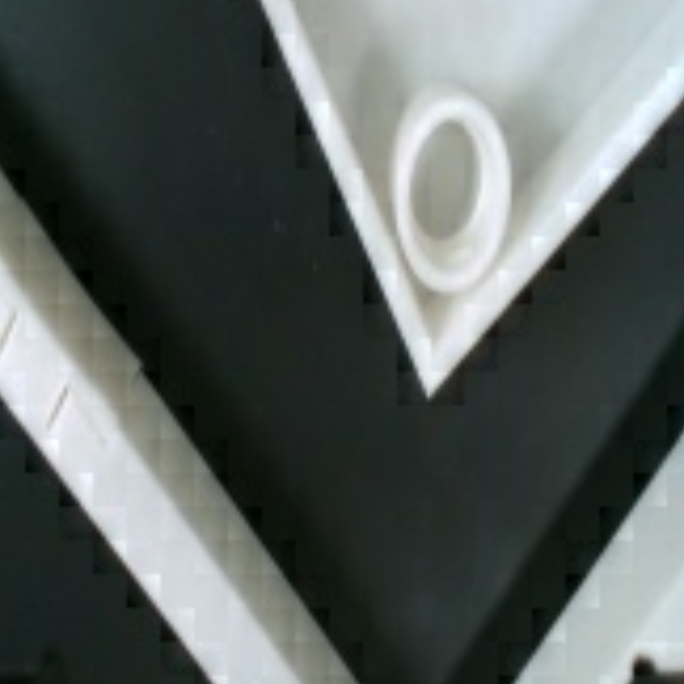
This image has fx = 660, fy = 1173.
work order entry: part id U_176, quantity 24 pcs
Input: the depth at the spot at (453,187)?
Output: ~22.1 cm.
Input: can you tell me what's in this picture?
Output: a blurry close-up of pale plastic-looking parts with straight edges, one of them a pointed corner with a round ring inside it, against a dark background.
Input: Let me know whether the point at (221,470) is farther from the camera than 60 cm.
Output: No.
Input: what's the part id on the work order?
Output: the part id is U_176.
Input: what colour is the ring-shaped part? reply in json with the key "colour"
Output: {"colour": "white"}
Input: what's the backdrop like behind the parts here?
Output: it's a plain, dark, nearly black surface.
